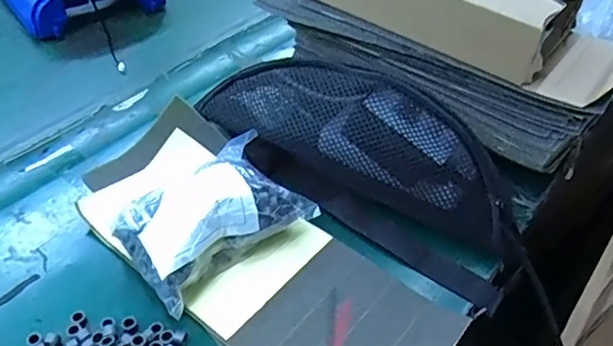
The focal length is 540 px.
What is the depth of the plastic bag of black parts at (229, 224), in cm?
42.3
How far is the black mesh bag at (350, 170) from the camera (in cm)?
44.1
